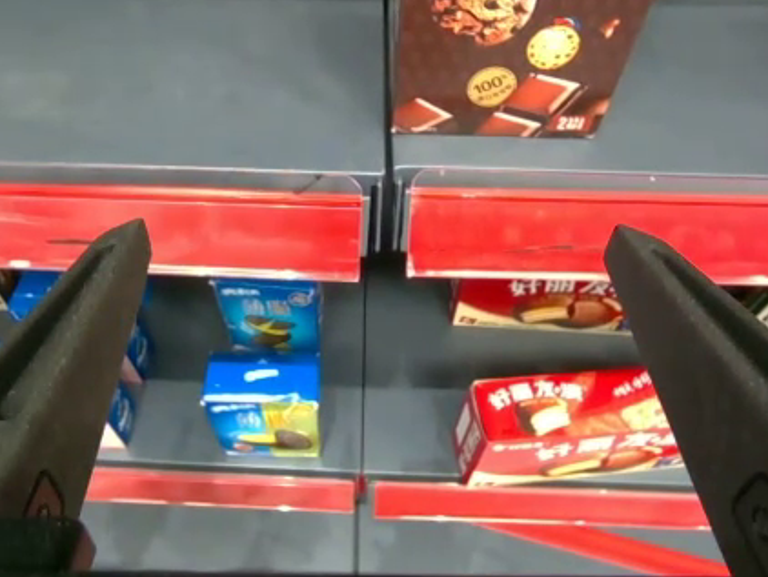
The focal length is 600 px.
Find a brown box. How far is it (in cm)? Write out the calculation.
Pixel: (521, 2)
Edge pixels: (397, 30), (635, 35)
Size in pixels = √((635 - 397)² + (35 - 30)²) = 238 px
Actual size ≈ 9.1 cm
Distance = focal length · actual size / size in pixels = 600 · 9.1 / 238 = 22.9 cm
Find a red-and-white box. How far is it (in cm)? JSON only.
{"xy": [550, 425], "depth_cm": 51.9}
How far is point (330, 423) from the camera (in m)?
0.638
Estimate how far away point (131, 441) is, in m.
0.618
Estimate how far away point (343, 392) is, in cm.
65.8
